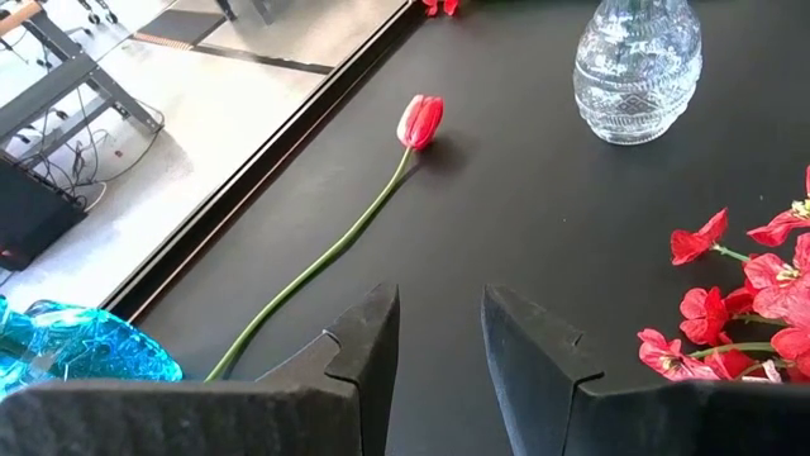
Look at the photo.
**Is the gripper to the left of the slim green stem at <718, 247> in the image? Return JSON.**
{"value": true}

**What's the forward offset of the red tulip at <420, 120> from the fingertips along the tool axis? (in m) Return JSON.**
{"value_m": 0.254}

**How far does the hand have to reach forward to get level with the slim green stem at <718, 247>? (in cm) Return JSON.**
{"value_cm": 9.7}

